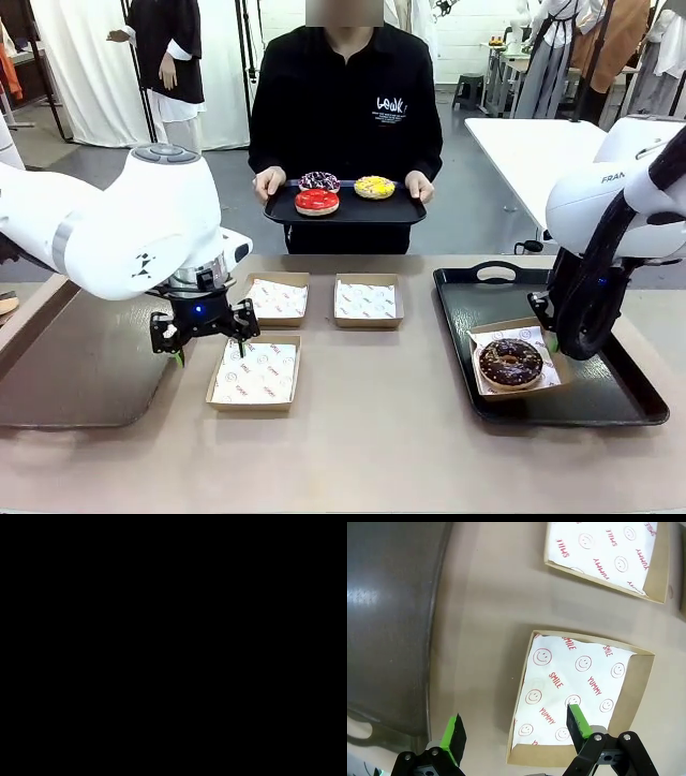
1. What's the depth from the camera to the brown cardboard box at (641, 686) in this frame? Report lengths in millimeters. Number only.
171
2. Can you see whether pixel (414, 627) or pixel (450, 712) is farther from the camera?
pixel (450, 712)
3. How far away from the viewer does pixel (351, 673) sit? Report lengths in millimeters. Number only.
181
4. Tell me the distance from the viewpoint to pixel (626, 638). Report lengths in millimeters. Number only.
186
